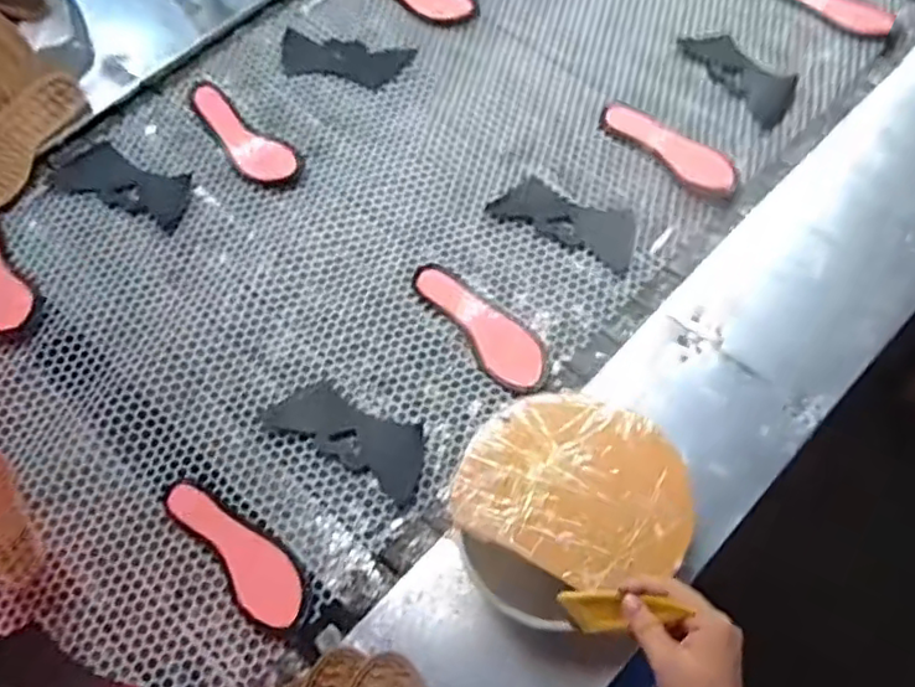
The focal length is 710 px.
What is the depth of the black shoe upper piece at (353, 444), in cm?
87.1
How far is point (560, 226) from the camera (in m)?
0.98
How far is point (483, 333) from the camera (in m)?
0.91
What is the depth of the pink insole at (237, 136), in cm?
104.3
